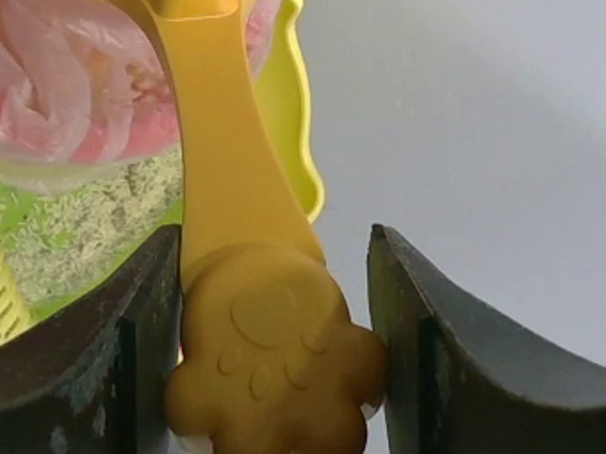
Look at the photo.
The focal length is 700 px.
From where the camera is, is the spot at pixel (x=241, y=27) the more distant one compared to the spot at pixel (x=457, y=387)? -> yes
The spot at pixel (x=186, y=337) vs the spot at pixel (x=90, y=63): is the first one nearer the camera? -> yes
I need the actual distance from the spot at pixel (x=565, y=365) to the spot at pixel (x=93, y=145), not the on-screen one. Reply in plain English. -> The Euclidean distance from the spot at pixel (x=565, y=365) to the spot at pixel (x=93, y=145) measures 0.193 meters.
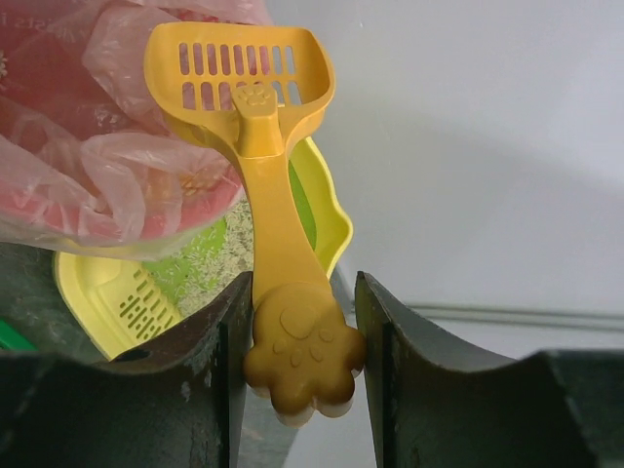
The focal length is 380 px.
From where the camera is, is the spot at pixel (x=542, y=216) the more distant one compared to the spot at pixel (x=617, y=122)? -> yes
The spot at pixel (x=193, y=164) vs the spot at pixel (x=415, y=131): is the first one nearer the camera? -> yes
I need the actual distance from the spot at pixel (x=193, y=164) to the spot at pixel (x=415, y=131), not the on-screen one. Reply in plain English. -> The Euclidean distance from the spot at pixel (x=193, y=164) to the spot at pixel (x=415, y=131) measures 0.450 meters.
